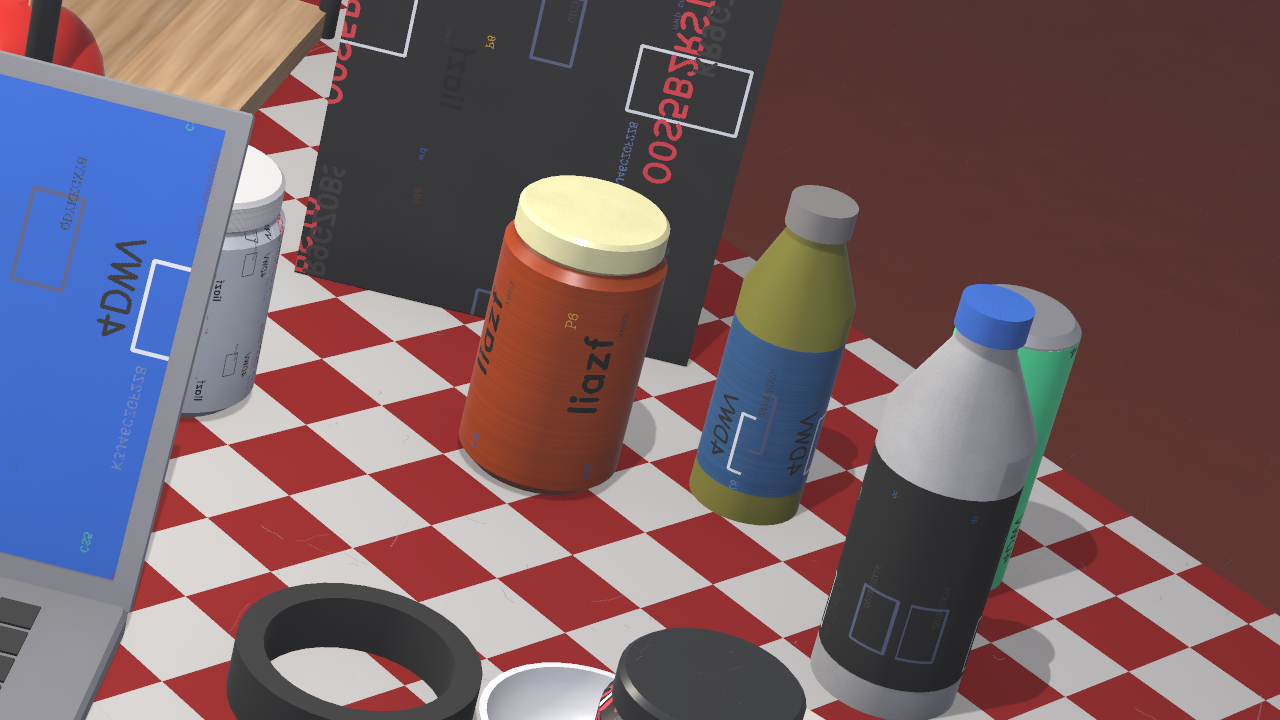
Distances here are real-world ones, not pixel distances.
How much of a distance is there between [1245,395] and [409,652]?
76.87 inches

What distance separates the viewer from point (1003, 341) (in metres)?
1.380

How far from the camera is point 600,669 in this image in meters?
1.431

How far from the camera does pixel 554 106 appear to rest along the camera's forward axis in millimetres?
1618

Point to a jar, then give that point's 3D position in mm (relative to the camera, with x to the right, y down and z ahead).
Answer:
(565,335), at (-32, -11, 1497)

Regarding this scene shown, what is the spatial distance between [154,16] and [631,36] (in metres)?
0.360

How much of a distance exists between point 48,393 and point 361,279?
0.319 m

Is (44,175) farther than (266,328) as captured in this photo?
No

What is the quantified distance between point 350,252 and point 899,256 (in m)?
1.710

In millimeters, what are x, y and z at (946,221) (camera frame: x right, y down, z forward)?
(301, -136, 3421)

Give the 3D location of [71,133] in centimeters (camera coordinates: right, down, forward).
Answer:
(-22.3, -8.9, 136.7)

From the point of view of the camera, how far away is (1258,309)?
11.172ft

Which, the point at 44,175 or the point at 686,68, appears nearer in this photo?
the point at 44,175

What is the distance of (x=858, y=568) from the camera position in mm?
1429

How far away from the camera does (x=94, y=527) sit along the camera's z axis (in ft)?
4.495

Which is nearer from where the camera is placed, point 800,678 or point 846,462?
point 800,678

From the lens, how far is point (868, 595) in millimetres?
1427

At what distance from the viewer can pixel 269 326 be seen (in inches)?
63.74
